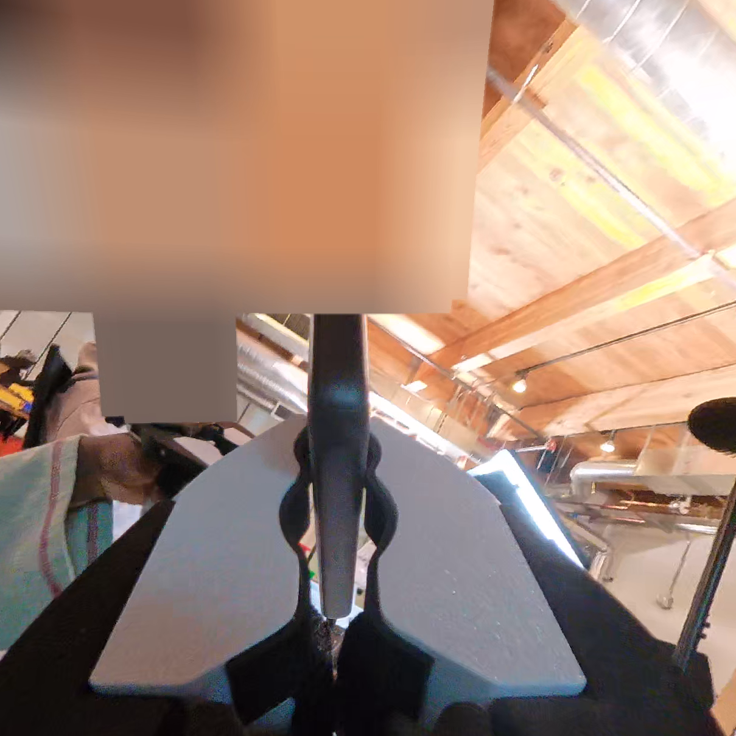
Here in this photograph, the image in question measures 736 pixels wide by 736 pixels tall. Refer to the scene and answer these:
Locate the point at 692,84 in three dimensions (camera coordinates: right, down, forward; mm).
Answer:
(974, -820, 1744)

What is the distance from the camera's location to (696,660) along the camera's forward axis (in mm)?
1524

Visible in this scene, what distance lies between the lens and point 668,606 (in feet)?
15.713

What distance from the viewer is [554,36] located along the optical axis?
2443 mm

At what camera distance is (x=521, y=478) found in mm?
937

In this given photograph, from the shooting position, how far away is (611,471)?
4.407 m

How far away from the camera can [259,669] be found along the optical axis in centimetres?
6.1

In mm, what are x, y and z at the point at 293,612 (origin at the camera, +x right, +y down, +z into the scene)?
(-11, 37, 67)

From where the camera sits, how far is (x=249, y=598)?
2.72 inches

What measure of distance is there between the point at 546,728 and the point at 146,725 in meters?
0.049

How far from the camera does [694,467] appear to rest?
367.3cm

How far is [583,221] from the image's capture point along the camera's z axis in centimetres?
337.7

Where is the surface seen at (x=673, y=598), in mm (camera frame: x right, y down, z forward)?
(3070, 2388, 4803)
